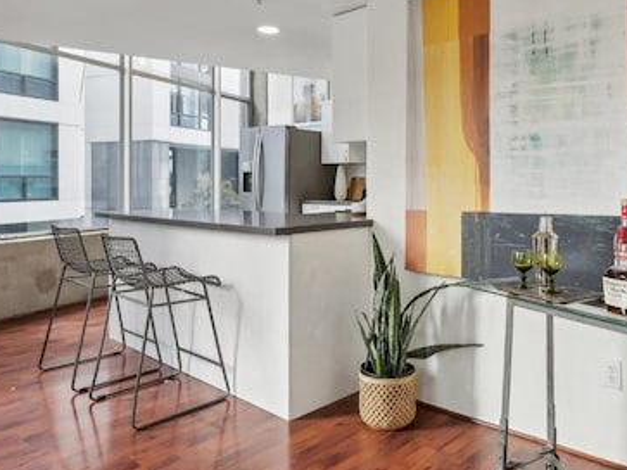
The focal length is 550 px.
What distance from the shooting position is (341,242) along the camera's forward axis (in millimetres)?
2997

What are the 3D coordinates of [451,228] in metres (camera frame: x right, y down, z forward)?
(0.69, -0.03, 2.70)

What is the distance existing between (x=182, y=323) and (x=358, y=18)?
2.17 m

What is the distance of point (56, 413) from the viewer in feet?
10.2

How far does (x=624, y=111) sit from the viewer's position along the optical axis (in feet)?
6.64

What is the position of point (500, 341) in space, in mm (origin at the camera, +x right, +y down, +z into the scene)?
(895, 506, 2595)

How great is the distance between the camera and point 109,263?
3216 millimetres

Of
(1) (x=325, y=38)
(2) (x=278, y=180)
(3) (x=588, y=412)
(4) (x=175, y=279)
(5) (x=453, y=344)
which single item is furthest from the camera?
(2) (x=278, y=180)

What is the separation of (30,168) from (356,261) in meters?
3.57

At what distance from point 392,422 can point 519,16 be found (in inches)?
78.0

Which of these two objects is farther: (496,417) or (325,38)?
(325,38)

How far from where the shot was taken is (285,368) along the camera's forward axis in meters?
2.87

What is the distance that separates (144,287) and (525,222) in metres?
1.97

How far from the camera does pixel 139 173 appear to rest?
19.9 ft

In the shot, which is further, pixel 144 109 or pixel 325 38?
pixel 144 109

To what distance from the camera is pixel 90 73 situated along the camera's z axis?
5.59 metres

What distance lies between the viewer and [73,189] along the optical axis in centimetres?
561

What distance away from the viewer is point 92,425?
294cm

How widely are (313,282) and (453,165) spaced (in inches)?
36.8

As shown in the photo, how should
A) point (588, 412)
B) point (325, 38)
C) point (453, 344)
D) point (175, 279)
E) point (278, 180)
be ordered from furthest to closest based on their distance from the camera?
1. point (278, 180)
2. point (325, 38)
3. point (175, 279)
4. point (453, 344)
5. point (588, 412)

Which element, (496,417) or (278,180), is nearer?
(496,417)

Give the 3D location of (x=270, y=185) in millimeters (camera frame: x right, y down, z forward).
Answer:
(-404, -496, 5531)

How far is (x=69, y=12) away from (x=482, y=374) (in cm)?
318
